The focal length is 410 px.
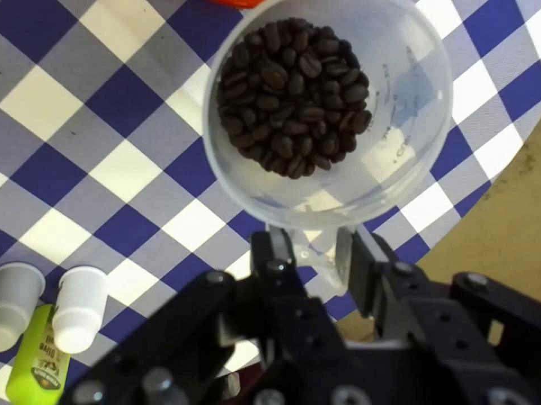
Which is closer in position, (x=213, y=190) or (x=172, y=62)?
(x=172, y=62)

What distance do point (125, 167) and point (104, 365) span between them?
0.271 m

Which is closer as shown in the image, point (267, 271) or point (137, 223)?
point (267, 271)

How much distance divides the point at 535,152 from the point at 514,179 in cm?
10.6

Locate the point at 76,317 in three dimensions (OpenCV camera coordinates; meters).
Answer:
(-0.160, 0.095, 0.330)

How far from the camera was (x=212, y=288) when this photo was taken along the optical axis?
0.115 m

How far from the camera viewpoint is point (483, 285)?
123mm

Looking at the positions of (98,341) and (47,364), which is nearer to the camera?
(47,364)

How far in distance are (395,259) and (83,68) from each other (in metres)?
0.261

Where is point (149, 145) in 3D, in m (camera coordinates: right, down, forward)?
(-0.099, -0.047, 0.332)

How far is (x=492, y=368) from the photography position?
8.4 cm

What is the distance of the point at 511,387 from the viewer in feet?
0.258

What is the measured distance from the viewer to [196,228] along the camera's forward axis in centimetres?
38.2

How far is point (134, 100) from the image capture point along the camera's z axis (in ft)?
1.025

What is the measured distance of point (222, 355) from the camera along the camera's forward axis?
12.1cm

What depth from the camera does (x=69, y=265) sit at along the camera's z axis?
0.363 meters

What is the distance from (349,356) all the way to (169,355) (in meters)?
0.039
